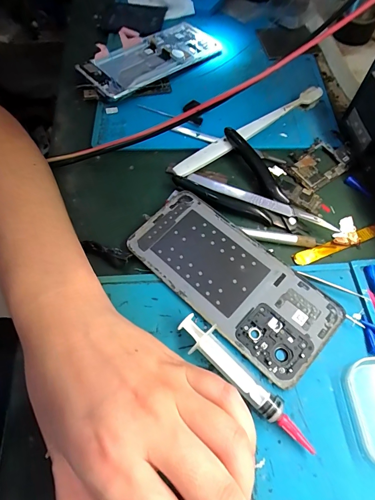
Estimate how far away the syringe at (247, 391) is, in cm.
19.6
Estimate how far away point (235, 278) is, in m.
0.226
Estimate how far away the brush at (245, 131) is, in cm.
29.8
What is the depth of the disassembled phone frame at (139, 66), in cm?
35.8
